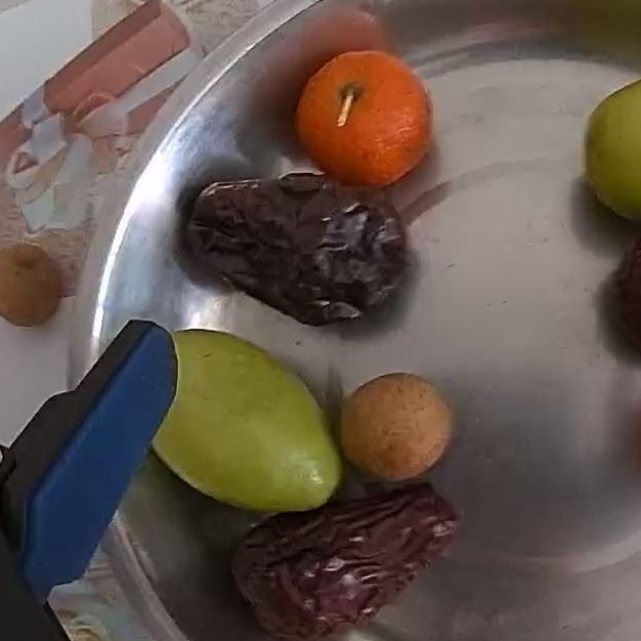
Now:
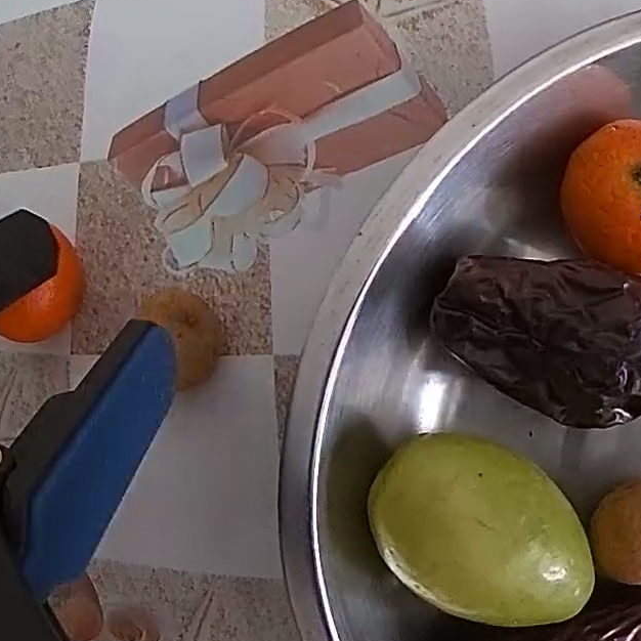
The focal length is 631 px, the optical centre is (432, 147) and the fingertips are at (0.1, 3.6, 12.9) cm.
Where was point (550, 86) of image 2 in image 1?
[275, 32]
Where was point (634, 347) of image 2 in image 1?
[336, 240]
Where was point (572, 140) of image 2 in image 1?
[308, 75]
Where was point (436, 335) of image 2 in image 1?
[196, 250]
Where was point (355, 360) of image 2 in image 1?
[124, 276]
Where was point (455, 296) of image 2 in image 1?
[200, 214]
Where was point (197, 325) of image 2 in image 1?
[31, 269]
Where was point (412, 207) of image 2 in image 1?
[159, 146]
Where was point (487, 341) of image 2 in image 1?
[229, 249]
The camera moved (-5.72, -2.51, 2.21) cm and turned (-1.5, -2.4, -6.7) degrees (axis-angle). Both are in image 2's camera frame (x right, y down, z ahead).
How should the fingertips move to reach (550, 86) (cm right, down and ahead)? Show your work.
Same point in image 1: (275, 32)
Lens distortion: small
Corrected for the turn = (275, 32) rotated by (1.5, 2.4, 6.7) degrees = (317, 0)
Parallax in x = 317 - 550 = -233 px
Pixels from centre = 317 - 432 = -115 px
Depth = (focal length * move right - pixels from centre * move ahead) / parallax = (631 * (-5.72) - (-115) * 2.21) / (-233) = (-3609.32 - (-254.15)) / (-233) = -3355.17 / (-233) = 14.4 cm
Right of the camera = (x - centre x) * depth / focal length = (550 - 432) * 14.4 / 631 = 2.7 cm
Down from the camera = (y - centre y) * depth / focal length = (86 - 147) * 14.4 / 631 = -1.4 cm
Offset = (right, down, depth) - fingertips = (2.7, -1.4, 14.4) - (0.1, 3.6, 12.9) = (2.6, -5.0, 1.5) cm
Between the fingers? no
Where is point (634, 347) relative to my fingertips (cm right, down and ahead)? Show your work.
Same point in image 1: (336, 240)
Lens distortion: large, but it mostly cancels out here
Corrected for the turn = (336, 240) rotated by (1.5, 2.4, 6.7) degrees = (354, 213)
Parallax in x = 354 - 634 = -280 px
Pixels from centre = 354 - 432 = -78 px
Depth = (focal length * move right - pixels from centre * move ahead) / parallax = (631 * (-5.72) - (-78) * 2.21) / (-280) = (-3609.32 - (-172.38)) / (-280) = -3436.94 / (-280) = 12.3 cm
Right of the camera: about 4.2 cm
Down from the camera: about 4.2 cm
Offset = (right, down, depth) - fingertips = (4.2, 4.2, 12.3) - (0.1, 3.6, 12.9) = (4.1, 0.6, -0.6) cm
Between the fingers? maybe
